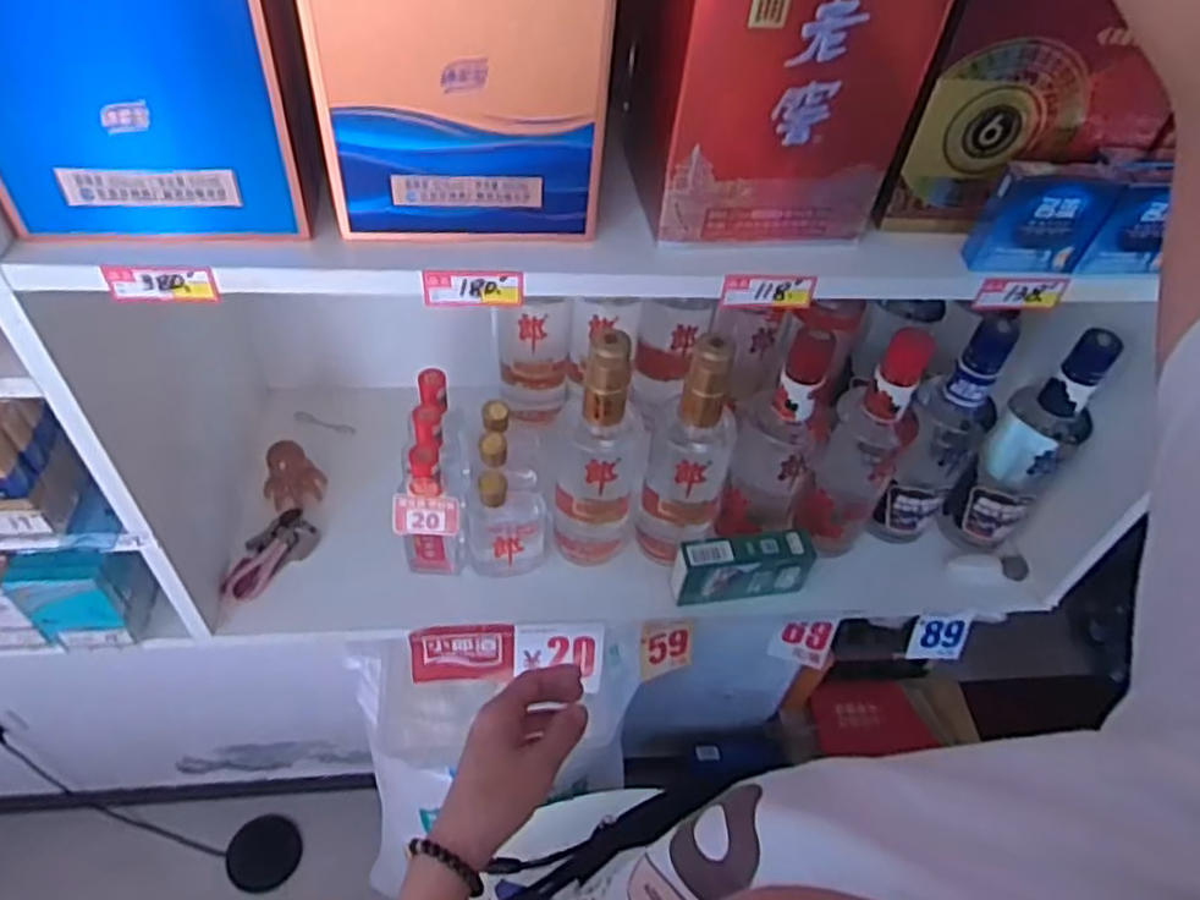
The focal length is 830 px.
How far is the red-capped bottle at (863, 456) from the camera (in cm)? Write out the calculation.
Edges: (927, 331), (812, 543)
True size ≈ 21.6 cm
Size in pixels = √((927 − 812)² + (543 − 331)²) = 241 px
Distance from the camera = focal length × true size ÷ size in pixels = 830 × 21.6 ÷ 241 = 74.4 cm
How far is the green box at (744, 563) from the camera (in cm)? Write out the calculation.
Edges: (673, 575), (816, 557)
True size ≈ 13.3 cm
Size in pixels = √((816 − 673)² + (575 − 557)²) = 144 px
Distance from the camera = focal length × true size ÷ size in pixels = 830 × 13.3 ÷ 144 = 76.7 cm
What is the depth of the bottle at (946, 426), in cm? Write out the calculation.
Edges: (989, 313), (903, 541)
True size ≈ 22.4 cm
Size in pixels = √((989 − 903)² + (541 − 313)²) = 244 px
Distance from the camera = focal length × true size ÷ size in pixels = 830 × 22.4 ÷ 244 = 76.2 cm
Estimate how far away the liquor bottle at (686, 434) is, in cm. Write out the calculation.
Edges: (719, 335), (660, 563)
True size ≈ 20.2 cm
Size in pixels = √((719 − 660)² + (563 − 335)²) = 236 px
Distance from the camera = focal length × true size ÷ size in pixels = 830 × 20.2 ÷ 236 = 71.0 cm
